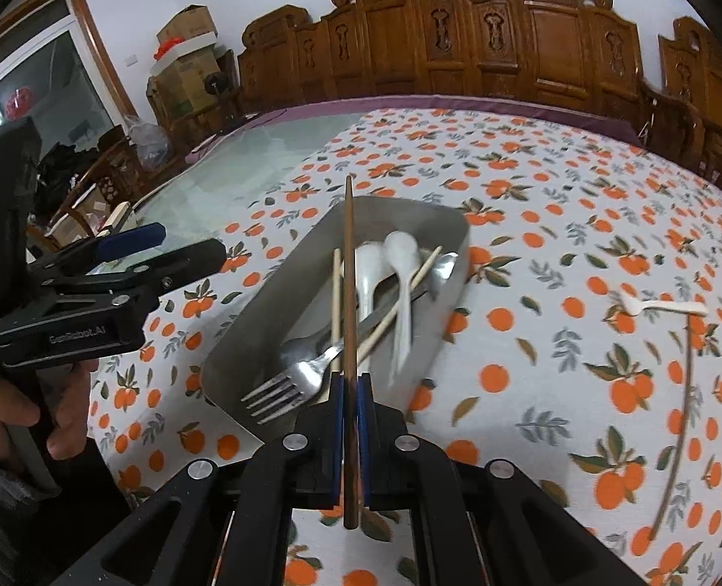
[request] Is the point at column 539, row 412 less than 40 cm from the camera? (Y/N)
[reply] Y
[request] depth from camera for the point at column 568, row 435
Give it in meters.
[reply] Its depth is about 0.144 m.
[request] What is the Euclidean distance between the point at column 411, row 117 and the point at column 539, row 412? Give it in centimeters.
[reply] Straight line: 58.4 cm.
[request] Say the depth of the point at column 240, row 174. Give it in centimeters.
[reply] 56.0 cm.
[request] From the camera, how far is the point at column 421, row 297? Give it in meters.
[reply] Approximately 0.239 m.
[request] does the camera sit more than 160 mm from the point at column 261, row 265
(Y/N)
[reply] Y
